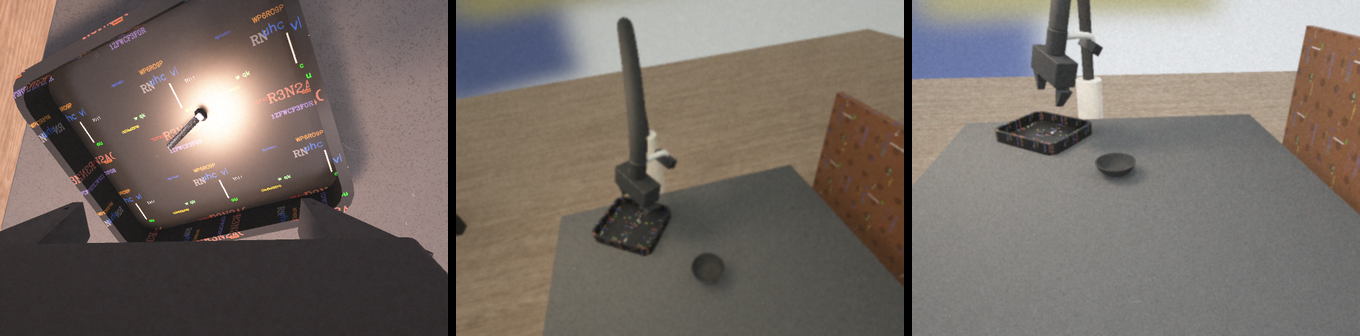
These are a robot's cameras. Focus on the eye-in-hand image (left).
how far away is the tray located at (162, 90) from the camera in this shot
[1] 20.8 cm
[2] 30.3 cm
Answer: 1
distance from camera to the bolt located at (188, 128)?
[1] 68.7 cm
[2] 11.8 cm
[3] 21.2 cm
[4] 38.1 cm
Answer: 3
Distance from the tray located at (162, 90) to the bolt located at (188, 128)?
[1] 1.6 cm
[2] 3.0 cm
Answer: 2
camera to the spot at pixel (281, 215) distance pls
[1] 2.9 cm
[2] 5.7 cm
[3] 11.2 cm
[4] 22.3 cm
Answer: 4
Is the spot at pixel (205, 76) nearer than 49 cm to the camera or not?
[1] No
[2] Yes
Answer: 2
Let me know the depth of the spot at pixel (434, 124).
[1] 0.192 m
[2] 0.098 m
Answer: 1
